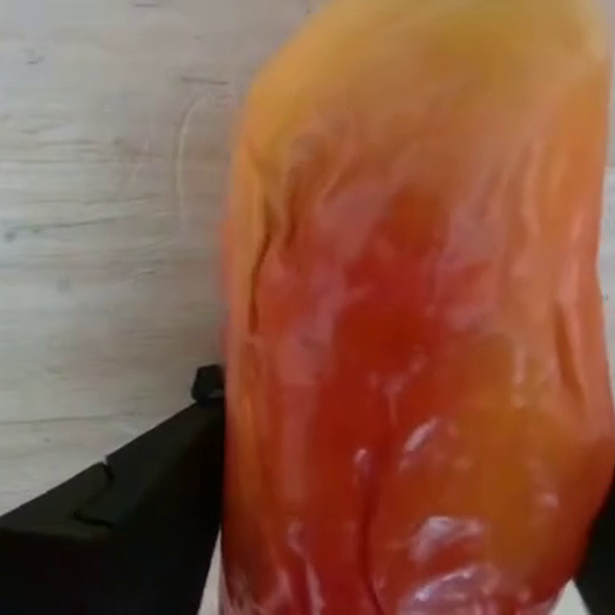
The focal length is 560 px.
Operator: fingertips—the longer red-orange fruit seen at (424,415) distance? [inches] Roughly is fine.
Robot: ~2 inches.
